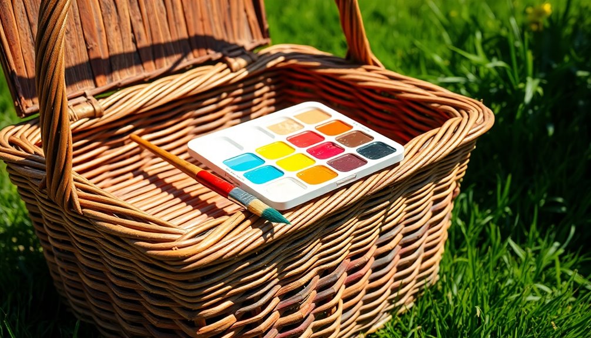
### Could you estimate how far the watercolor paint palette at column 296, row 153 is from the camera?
94.5 centimeters.

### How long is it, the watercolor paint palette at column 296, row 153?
19.7 centimeters.

